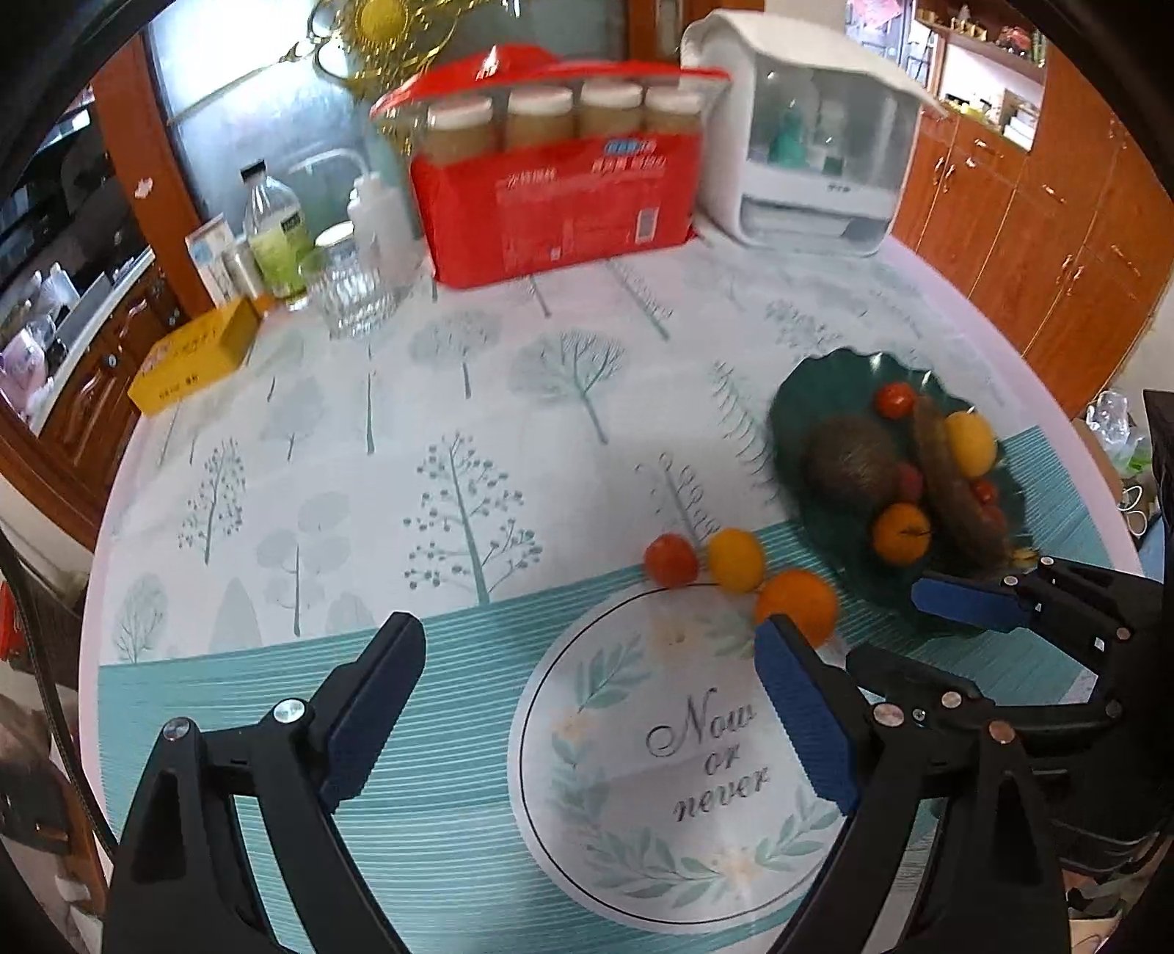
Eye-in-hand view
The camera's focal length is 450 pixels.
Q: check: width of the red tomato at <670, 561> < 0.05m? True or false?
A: true
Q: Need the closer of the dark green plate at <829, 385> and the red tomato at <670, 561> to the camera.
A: the red tomato
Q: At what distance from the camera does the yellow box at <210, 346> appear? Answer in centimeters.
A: 34.2cm
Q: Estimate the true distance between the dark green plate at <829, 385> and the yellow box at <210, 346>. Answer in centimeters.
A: 59.9cm
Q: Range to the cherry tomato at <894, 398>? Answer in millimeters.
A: 284mm
